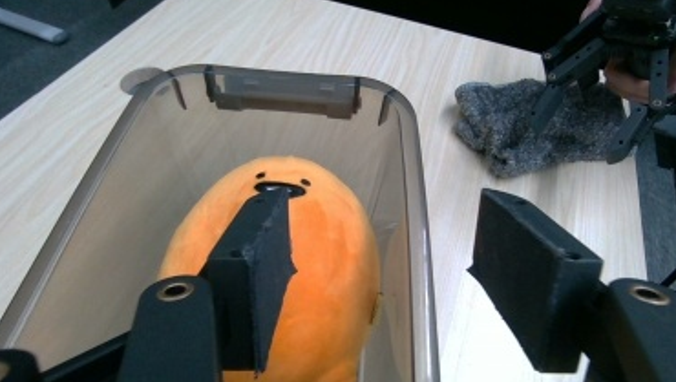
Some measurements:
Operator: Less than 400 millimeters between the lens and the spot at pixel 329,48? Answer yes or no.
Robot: No.
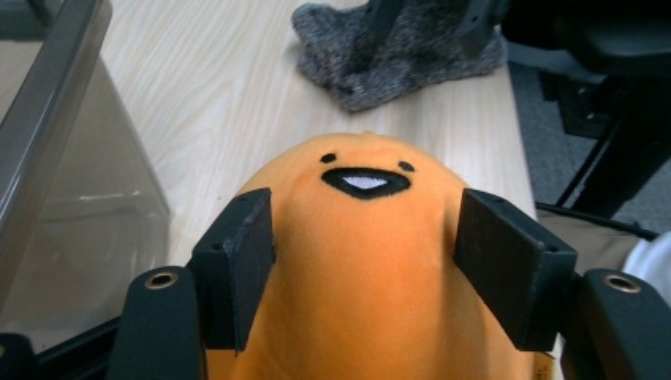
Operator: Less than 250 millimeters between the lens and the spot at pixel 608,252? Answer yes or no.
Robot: No.
